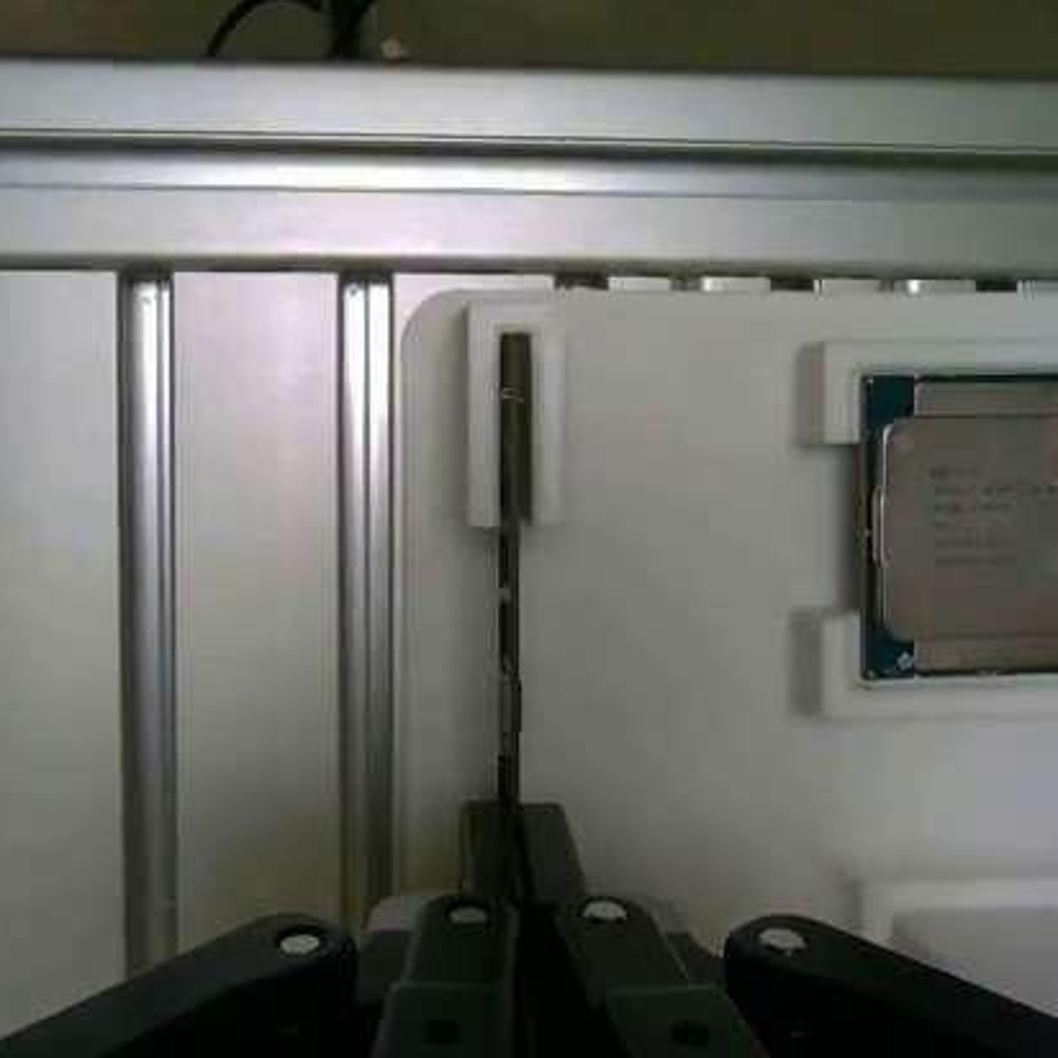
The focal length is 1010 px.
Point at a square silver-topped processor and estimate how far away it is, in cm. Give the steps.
Location: (997, 507)
Endpoints: (996, 414), (996, 638)
Apparent size = 638 - 414 = 224 px
True size ≈ 3.7 cm
Distance = focal length · true size / apparent size = 1010 · 3.7 / 224 = 16.7 cm
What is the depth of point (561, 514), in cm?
17.2
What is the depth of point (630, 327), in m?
0.17
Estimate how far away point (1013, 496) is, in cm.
16.4
